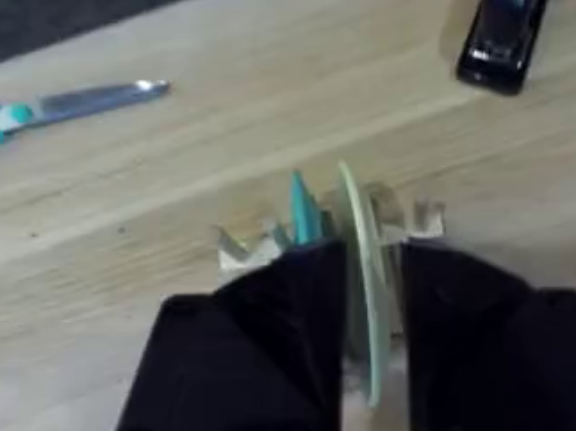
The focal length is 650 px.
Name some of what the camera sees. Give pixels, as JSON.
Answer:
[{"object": "pale plate", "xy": [366, 276]}]

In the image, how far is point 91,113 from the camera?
1.393ft

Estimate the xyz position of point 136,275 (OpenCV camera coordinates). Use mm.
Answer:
(-87, 35, 394)

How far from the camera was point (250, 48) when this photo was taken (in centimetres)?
42.1

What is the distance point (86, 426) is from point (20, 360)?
2.18 inches

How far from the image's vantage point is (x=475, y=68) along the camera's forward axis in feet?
1.242

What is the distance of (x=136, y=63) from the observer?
431 mm

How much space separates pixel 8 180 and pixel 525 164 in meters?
0.314

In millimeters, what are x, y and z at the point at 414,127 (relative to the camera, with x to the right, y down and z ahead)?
(77, -54, 389)

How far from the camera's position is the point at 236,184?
399 millimetres

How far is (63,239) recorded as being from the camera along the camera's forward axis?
0.408 m

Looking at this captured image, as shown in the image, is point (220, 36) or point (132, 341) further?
point (220, 36)

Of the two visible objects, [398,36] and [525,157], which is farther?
[398,36]

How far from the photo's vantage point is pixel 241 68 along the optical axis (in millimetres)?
418

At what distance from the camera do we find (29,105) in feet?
1.396

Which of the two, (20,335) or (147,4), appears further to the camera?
(147,4)

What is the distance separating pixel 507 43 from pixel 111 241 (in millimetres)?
260

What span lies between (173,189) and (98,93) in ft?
0.260
